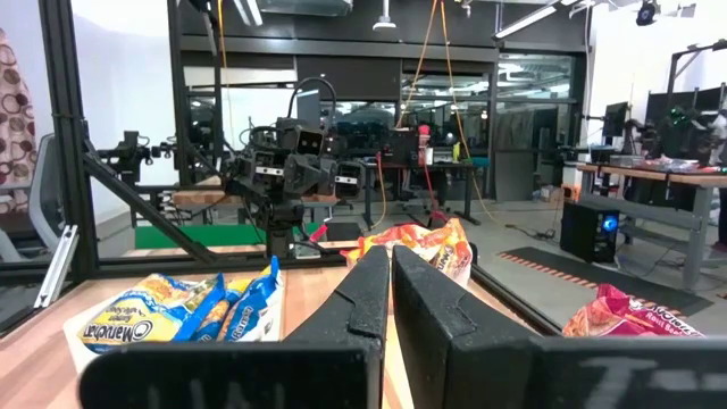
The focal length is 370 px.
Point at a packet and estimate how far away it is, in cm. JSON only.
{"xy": [157, 312], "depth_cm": 36.2}
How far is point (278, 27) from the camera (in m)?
4.827
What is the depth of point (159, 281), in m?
0.437
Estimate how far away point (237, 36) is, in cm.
480.2
